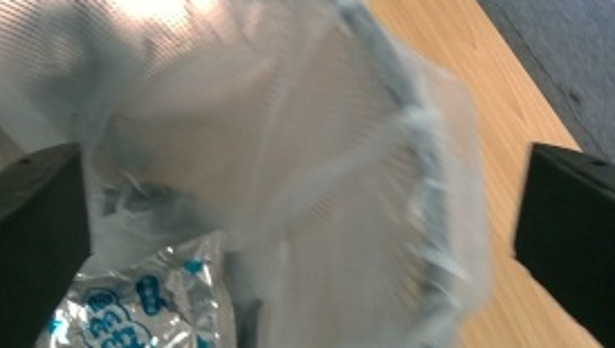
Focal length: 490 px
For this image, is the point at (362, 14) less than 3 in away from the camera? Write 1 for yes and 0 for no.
0

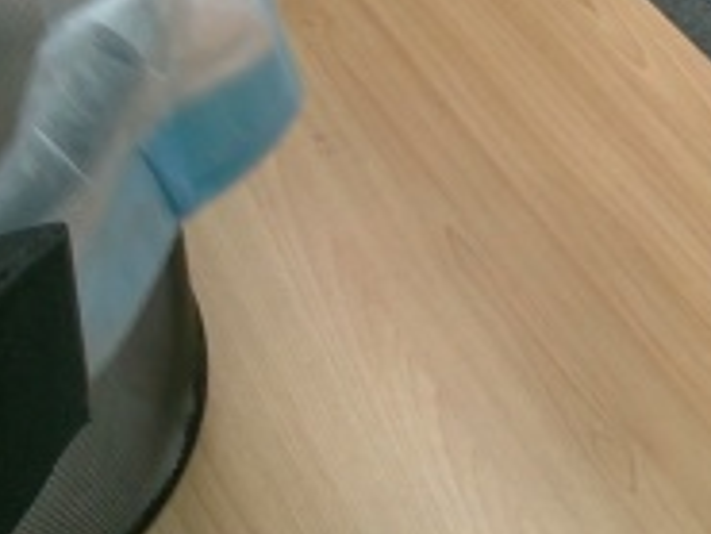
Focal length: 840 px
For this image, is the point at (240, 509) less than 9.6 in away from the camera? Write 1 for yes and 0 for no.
0

